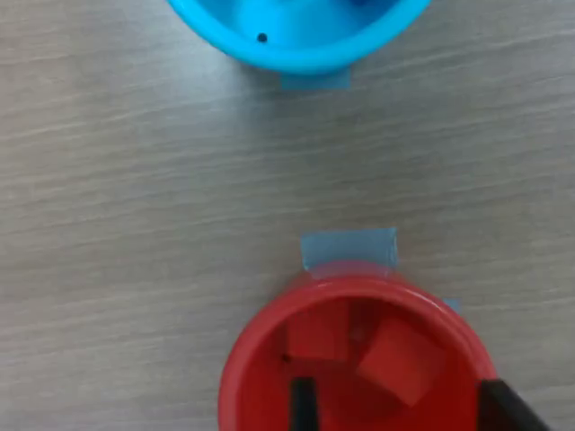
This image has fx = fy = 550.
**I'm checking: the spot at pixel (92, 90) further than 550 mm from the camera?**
No.

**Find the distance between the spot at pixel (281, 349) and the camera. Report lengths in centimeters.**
25.0 cm.

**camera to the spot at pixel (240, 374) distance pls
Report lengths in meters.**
0.186 m.

